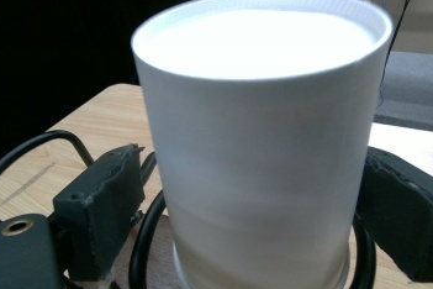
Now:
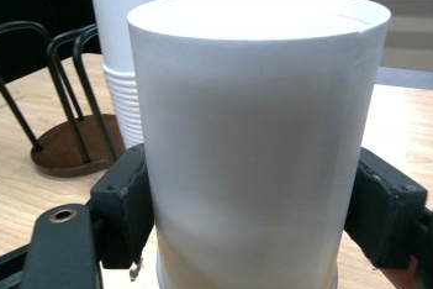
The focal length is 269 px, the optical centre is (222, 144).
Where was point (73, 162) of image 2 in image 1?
out of view
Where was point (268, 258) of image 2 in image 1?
out of view
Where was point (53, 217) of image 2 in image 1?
on the gripper
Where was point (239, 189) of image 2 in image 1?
out of view
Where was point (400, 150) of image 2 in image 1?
out of view
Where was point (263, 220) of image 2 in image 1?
out of view
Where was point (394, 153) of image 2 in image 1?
out of view
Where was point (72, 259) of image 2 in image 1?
on the gripper
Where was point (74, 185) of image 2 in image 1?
out of view
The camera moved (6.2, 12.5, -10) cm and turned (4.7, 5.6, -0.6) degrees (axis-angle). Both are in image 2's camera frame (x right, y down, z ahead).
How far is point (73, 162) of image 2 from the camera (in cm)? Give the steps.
Same point in image 1: out of view, so can't triangulate
Depth by eye ≈ 26.6 cm
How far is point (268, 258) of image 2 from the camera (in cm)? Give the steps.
Same point in image 1: out of view, so can't triangulate
Depth by eye ≈ 6.2 cm
